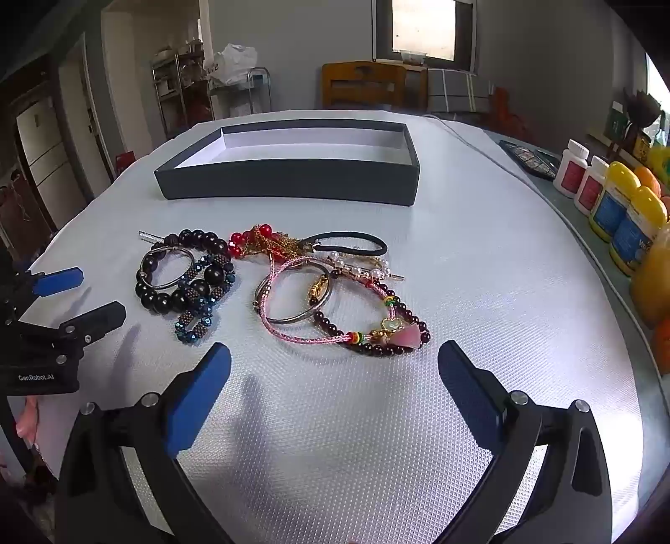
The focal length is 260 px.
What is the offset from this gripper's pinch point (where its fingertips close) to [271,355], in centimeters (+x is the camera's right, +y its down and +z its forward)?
(-3.4, 0.7, 0.2)

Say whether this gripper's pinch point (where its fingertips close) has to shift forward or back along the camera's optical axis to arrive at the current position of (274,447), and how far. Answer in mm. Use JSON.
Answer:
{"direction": "back", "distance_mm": 32}

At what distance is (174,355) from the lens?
0.424ft

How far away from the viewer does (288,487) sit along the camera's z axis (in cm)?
8.4

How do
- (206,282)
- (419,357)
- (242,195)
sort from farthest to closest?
(242,195), (206,282), (419,357)

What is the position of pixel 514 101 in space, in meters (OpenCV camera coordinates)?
(0.834, -0.792, 0.744)

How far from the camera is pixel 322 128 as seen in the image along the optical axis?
334 millimetres

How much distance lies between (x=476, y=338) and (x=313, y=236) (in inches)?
5.35

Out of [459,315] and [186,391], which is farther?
[459,315]

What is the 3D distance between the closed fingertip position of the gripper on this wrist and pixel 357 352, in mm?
14

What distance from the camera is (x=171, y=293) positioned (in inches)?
6.38

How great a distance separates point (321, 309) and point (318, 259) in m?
0.04

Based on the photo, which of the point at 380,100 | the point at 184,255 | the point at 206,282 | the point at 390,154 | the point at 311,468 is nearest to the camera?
the point at 311,468

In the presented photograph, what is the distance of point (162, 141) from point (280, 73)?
1.73 metres

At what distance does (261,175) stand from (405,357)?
20.1 centimetres

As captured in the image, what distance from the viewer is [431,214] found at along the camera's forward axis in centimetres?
21.9

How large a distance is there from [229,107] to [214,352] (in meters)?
1.54

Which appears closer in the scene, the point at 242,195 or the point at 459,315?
the point at 459,315

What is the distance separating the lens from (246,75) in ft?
2.97

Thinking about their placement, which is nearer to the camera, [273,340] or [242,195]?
[273,340]

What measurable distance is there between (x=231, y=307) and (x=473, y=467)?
6.48 inches

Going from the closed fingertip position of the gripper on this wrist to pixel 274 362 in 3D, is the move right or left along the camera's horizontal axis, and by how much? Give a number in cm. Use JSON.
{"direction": "left", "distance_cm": 3.1}

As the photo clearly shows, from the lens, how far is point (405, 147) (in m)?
0.30

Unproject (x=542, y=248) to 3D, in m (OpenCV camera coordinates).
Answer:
(0.203, -0.025, 0.187)

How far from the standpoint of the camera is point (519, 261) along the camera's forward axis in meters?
0.17

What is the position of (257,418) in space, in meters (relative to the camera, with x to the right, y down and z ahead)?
(-0.036, 0.070, 0.107)

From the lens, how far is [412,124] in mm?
451
